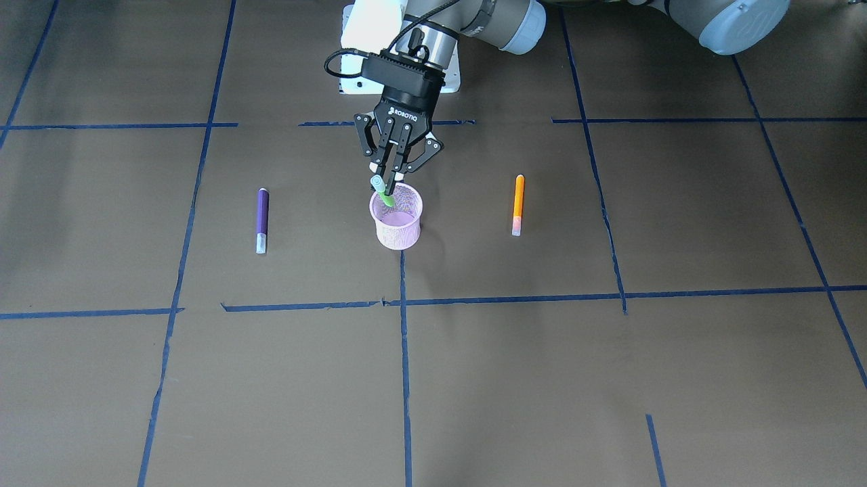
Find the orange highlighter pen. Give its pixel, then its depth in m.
(517, 211), 0.916 m
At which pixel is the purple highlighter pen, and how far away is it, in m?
(263, 194), 0.902 m
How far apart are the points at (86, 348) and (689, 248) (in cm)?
109.4
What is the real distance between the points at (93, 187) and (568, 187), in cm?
93.1
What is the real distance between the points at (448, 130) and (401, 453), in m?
0.636
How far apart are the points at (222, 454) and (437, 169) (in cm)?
62.7
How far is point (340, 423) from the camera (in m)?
0.750
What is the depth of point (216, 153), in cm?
93.9
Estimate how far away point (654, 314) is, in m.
0.846
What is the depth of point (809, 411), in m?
0.786
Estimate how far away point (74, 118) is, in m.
0.963
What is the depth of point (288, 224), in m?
0.887
